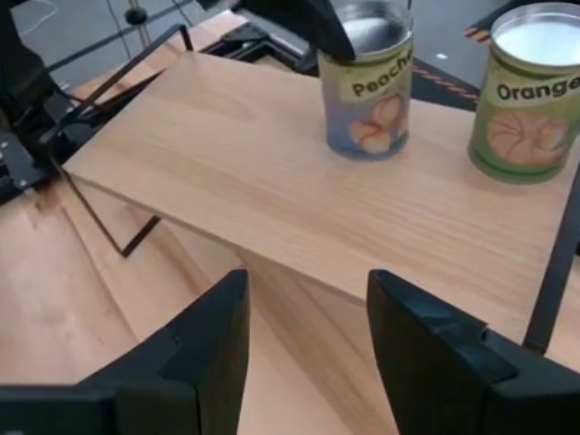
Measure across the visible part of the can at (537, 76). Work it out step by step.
Real size: about 11.9 cm
Endpoints: (496, 178), (568, 3)
Size in pixels = sqrt((568 - 496)^2 + (178 - 3)^2) = 189 px
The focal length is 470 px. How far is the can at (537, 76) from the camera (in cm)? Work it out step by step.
Depth = focal length * real size / size in pixels = 470 * 11.9 / 189 = 29.6 cm
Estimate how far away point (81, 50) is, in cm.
258.4
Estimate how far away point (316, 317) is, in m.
0.456
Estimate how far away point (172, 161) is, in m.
0.414
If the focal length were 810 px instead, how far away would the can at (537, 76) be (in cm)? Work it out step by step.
Depth = focal length * real size / size in pixels = 810 * 11.9 / 189 = 51.0 cm
